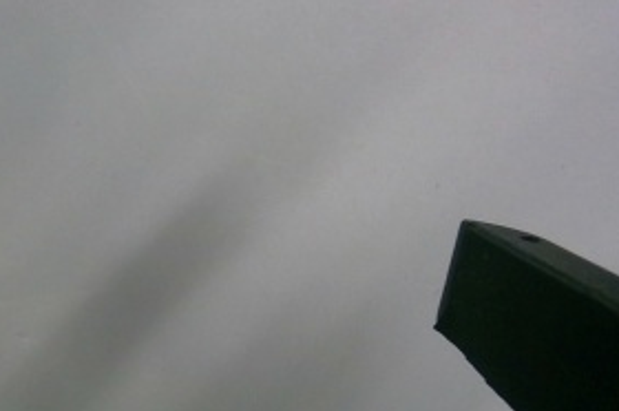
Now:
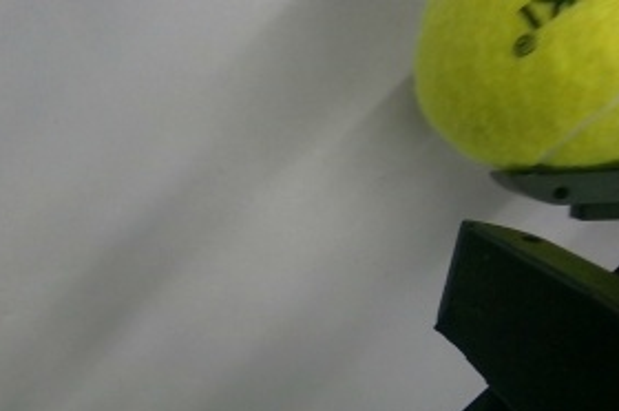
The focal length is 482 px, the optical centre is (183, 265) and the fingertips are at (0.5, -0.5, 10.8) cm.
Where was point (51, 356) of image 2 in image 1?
[68, 382]
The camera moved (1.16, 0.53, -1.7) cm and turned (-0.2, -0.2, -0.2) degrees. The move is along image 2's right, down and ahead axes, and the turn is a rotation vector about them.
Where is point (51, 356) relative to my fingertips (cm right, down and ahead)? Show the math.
In image 1: (68, 382)
Lens distortion: small
Corrected for the turn = (68, 382) rotated by (0.2, 0.2, 0.2) degrees = (69, 380)
Shift in y = 380 − 356 = 24 px
Pixels from centre = 380 − 265 = 115 px
Depth = (focal length × move down − pixels from centre × move ahead) ÷ shift = (482 × 0.53 − 115 × (-1.7)) ÷ 24 = (255.46 − (-195.5)) ÷ 24 = 450.96 ÷ 24 = 18.8 cm
Right of the camera = (x − centre x) × depth ÷ focal length = (51 − 183) × 18.8 ÷ 482 = -5.1 cm
Down from the camera = (y − centre y) × depth ÷ focal length = (356 − 265) × 18.8 ÷ 482 = 3.5 cm
Offset = (right, down, depth) − fingertips = (-5.1, 3.5, 18.8) − (0.5, -0.5, 10.8) = (-5.6, 4.0, 8.0) cm
Between the fingers? no
